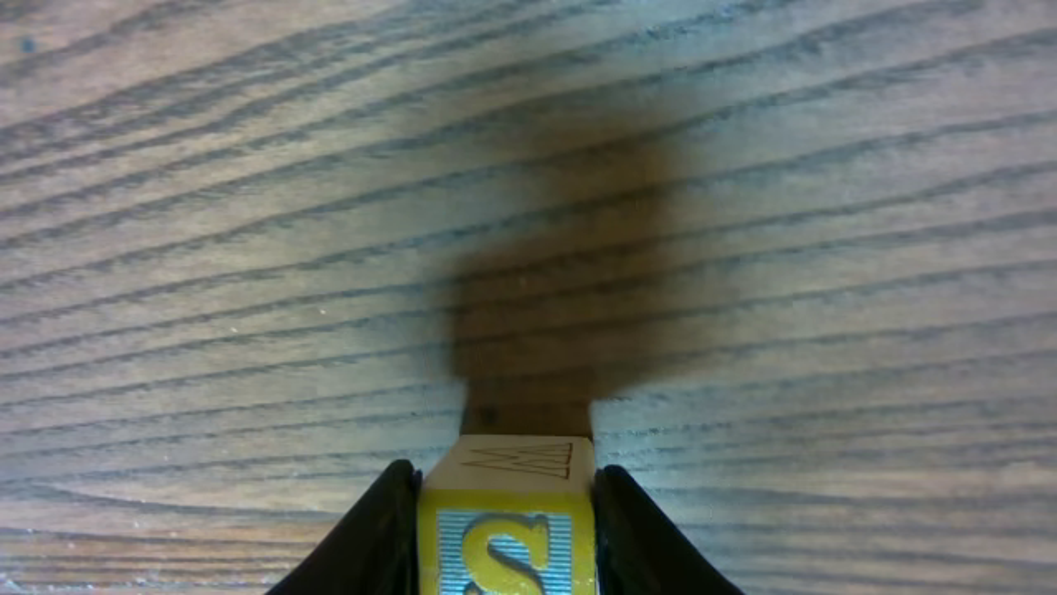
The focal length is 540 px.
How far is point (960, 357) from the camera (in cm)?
10.3
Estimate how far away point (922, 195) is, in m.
0.096
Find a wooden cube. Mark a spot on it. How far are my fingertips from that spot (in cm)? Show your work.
Where the fingertips would meet: at (522, 492), depth ≈ 9.5 cm
Wooden cube: at (504, 498), depth ≈ 7.7 cm
Forward = object depth - fingertip depth = 7.7 - 9.5 = -1.8 cm
Right of the fingertips ≈ -0.3 cm
Down from the fingertips ≈ -0.6 cm
Total distance = sqrt(forward^2 + right^2 + down^2) = sqrt((-1.8)^2 + (-0.3)^2 + (-0.6)^2) = 1.9 cm
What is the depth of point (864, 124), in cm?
9.4
